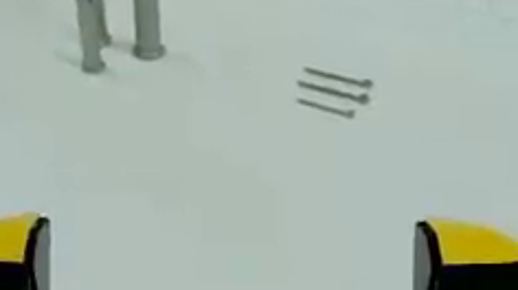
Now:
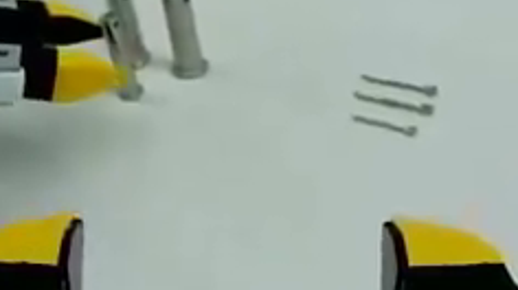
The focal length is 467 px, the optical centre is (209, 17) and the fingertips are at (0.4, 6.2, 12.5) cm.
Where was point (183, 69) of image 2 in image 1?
[143, 50]
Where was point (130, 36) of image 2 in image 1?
[98, 16]
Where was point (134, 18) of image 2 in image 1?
[102, 1]
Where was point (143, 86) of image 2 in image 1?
[105, 63]
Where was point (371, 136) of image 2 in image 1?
[313, 117]
